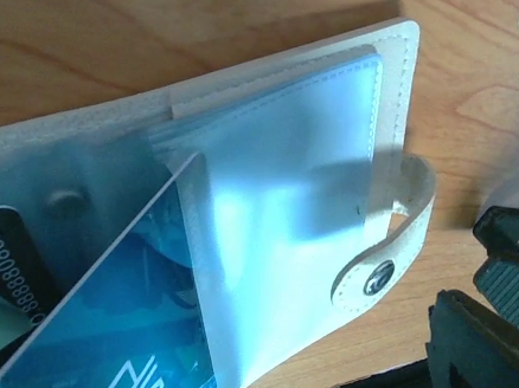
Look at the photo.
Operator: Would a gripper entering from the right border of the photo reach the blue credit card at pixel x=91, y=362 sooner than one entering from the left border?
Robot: No.
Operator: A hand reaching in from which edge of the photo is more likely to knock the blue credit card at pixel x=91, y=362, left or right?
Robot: Left.
